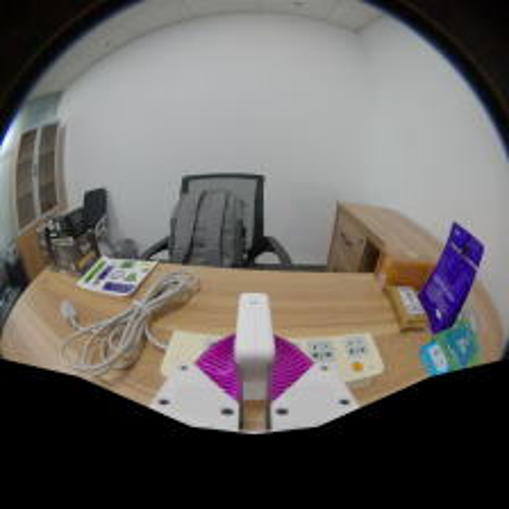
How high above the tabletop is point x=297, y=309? 0 mm.
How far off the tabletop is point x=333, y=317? 0 mm.
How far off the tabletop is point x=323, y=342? 34 mm.
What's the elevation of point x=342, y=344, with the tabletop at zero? 34 mm.
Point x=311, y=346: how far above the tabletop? 33 mm.
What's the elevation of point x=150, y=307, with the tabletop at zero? 29 mm.
